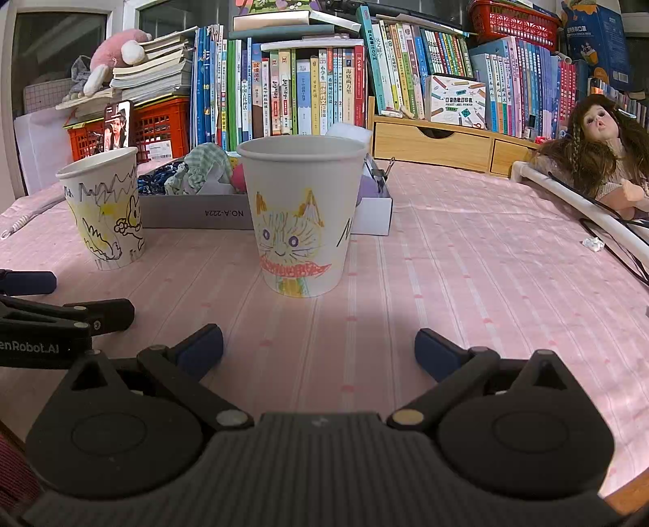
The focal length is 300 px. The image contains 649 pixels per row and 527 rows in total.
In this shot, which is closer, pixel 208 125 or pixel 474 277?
pixel 474 277

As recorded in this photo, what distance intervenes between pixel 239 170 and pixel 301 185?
13.3 centimetres

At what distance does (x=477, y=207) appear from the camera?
33.2 cm

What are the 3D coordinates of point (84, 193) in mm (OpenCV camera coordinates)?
(-172, -48, 165)

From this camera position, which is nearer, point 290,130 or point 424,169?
point 424,169

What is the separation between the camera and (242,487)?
1.45 inches

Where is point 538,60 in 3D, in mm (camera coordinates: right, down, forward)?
(460, -421, 408)

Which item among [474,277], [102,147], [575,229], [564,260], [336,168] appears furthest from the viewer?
[102,147]

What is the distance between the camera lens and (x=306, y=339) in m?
0.15

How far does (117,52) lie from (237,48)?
295 mm

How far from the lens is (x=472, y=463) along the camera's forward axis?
39 millimetres

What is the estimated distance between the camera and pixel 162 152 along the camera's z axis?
0.54 meters

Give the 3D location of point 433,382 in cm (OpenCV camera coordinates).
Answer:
(5.3, 5.9, 12.8)

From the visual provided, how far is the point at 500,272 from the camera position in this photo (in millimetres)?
210

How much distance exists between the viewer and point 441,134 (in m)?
0.50

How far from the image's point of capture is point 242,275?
20.3cm

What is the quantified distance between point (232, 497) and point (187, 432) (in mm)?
19

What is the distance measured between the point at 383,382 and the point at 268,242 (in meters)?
0.10

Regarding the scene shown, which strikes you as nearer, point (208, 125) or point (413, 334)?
point (413, 334)

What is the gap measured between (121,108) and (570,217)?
0.82 meters

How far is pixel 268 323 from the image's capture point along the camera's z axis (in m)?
0.16

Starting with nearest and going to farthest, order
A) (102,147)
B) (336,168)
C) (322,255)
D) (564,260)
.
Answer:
(336,168), (322,255), (564,260), (102,147)

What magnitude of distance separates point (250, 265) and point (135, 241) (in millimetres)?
105
